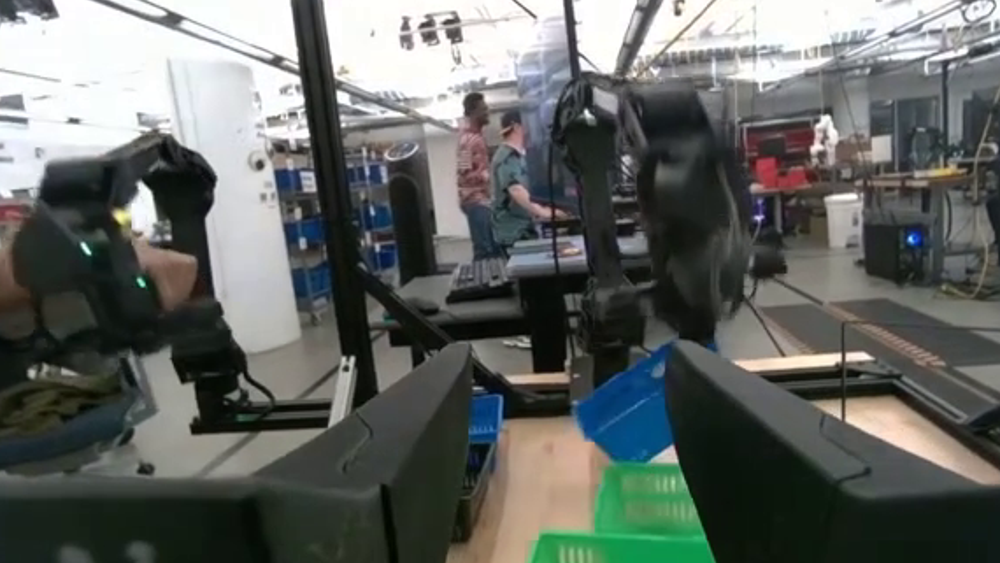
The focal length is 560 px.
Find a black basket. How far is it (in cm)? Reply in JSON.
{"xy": [481, 451], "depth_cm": 63.3}
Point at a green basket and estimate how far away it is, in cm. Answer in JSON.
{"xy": [644, 504], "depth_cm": 51.7}
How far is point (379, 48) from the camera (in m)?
4.534
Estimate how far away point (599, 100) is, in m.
0.706
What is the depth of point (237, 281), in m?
4.395
